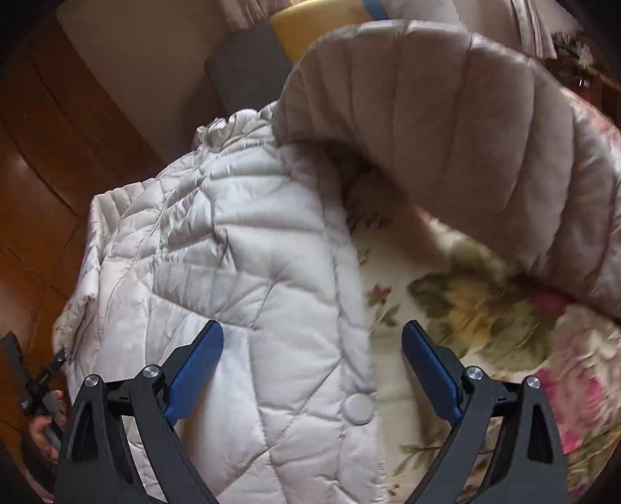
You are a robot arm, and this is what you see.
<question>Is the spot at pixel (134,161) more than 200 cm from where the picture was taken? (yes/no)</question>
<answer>No</answer>
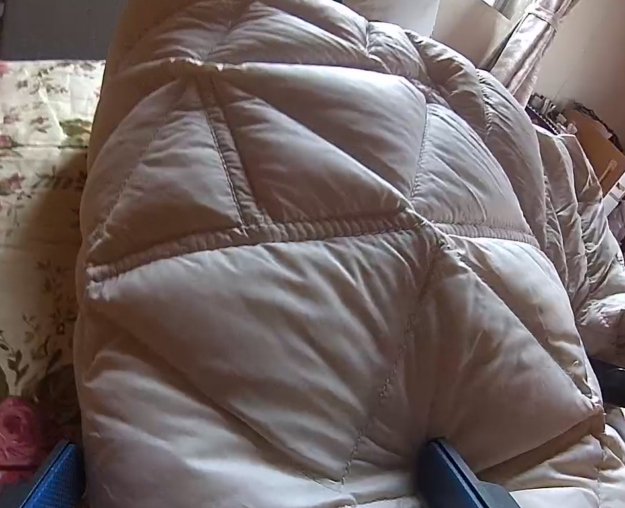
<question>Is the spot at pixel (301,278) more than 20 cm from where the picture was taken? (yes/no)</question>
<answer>No</answer>
